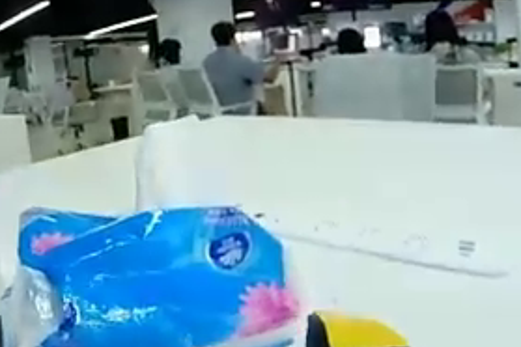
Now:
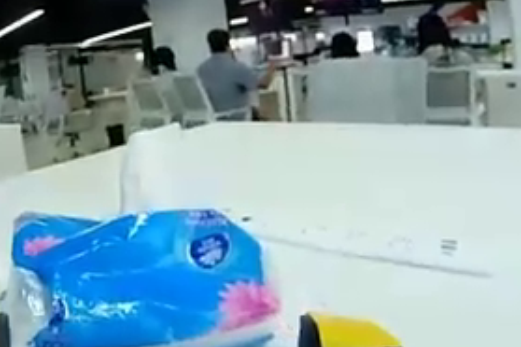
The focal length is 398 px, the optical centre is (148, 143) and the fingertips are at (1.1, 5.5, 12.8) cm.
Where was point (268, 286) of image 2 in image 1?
[289, 288]
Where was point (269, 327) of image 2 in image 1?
[290, 332]
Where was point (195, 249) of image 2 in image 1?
[214, 249]
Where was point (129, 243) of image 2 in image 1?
[145, 242]
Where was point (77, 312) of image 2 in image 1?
[89, 317]
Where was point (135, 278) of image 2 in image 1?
[150, 280]
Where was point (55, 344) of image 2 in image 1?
out of view
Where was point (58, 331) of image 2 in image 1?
[69, 336]
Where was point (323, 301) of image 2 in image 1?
[334, 298]
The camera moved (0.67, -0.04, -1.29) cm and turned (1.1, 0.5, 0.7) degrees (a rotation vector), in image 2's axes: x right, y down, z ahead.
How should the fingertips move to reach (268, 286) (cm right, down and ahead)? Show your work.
Match in image 1: (289, 288)
Lens distortion: too large to triangulate
Depth ≈ 18.6 cm
Right of the camera ≈ 6.1 cm
Down from the camera ≈ 7.3 cm
From the fingertips = (right, down, depth) − fingertips = (6.1, 7.3, 18.6) − (1.1, 5.5, 12.8) = (5.0, 1.8, 5.8) cm
Between the fingers? no
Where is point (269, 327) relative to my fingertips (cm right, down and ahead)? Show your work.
Match in image 1: (290, 332)
Lens distortion: too large to triangulate
Depth ≈ 18.1 cm
Right of the camera ≈ 6.2 cm
Down from the camera ≈ 9.4 cm
From the fingertips = (right, down, depth) − fingertips = (6.2, 9.4, 18.1) − (1.1, 5.5, 12.8) = (5.1, 3.9, 5.3) cm
Between the fingers? no
